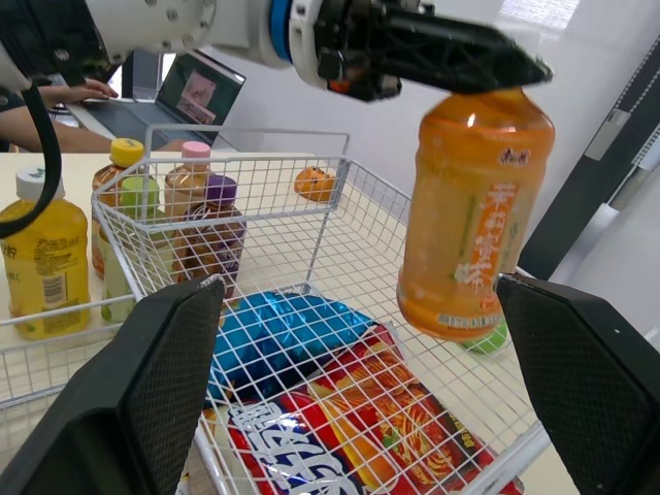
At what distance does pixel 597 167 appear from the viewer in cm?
65.2

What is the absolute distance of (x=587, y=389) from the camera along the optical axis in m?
0.069

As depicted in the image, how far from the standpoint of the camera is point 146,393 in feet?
0.199

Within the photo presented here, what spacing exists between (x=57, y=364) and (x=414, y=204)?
337 millimetres

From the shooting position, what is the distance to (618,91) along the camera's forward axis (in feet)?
2.088

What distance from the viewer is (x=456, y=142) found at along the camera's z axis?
0.167 m

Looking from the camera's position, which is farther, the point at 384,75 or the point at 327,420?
the point at 327,420

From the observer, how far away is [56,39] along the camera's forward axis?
0.186 meters

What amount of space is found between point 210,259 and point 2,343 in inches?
7.51

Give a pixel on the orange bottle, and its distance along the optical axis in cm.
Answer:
(474, 216), 17.8 cm

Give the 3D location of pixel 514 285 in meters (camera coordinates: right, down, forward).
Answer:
(0.044, 0.008, 0.096)

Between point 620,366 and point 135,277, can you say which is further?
point 135,277

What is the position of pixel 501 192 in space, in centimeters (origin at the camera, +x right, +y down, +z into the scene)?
(7.3, -2.5, 17.2)

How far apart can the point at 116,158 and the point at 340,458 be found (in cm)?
33.2

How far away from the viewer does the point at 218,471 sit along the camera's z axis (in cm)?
14.1

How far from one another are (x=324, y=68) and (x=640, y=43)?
0.680 m

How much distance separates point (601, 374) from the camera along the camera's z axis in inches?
2.59

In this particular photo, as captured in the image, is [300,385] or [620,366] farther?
[300,385]
